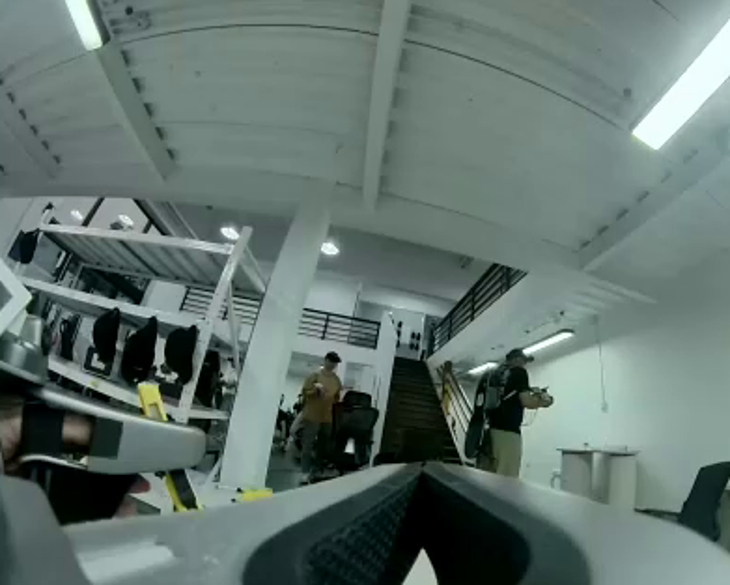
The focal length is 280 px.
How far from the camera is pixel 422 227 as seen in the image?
223.2cm

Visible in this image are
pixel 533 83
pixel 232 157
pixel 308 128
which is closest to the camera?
pixel 533 83

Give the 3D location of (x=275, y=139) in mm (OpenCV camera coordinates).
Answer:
(-687, -1133, 2022)

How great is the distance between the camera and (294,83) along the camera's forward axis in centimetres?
158.9

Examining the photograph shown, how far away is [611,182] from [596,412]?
2.793m

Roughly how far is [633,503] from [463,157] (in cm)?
350.3

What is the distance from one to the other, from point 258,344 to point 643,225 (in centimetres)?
281.0

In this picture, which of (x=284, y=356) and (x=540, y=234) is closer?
(x=284, y=356)

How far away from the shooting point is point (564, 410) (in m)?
3.170

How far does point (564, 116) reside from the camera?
1.289 m

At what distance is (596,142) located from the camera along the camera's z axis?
1331mm

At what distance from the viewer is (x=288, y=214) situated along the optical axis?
2377mm

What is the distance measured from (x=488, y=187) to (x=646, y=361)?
259.4 cm

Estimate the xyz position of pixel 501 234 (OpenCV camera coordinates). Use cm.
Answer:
(115.6, -52.5, 225.4)

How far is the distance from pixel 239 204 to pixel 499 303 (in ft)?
11.000

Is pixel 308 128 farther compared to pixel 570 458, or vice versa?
pixel 570 458

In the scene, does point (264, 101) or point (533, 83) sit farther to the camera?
point (264, 101)

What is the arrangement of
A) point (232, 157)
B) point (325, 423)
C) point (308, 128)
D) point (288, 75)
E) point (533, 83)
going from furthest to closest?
point (325, 423) > point (232, 157) > point (308, 128) > point (288, 75) > point (533, 83)

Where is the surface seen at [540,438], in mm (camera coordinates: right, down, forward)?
(2652, 2241, 3466)

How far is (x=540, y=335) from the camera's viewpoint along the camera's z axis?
387.8cm

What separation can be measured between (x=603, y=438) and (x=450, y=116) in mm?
3695

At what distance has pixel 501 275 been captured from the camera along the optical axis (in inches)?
156.59

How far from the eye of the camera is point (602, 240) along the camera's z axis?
1884 millimetres
